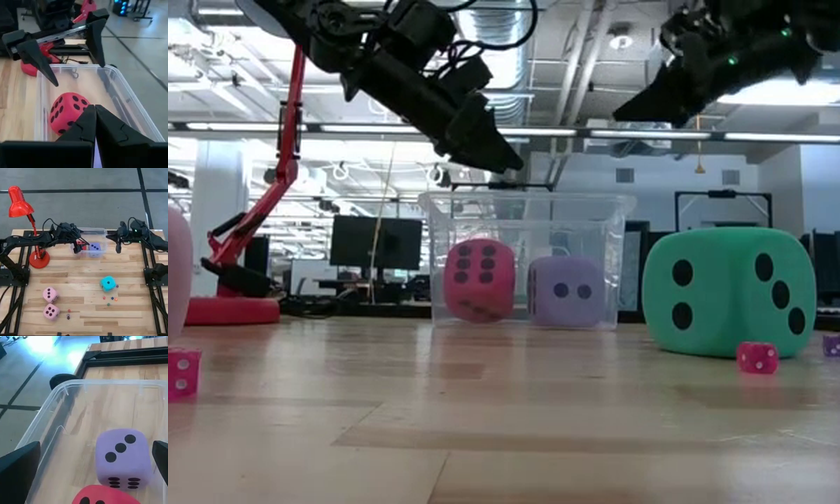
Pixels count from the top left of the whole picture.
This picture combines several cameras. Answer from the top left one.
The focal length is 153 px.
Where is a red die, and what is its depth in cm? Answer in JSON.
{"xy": [66, 112], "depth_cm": 31.7}
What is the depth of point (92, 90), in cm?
52.5
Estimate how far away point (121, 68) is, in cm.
229.5
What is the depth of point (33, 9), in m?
0.256
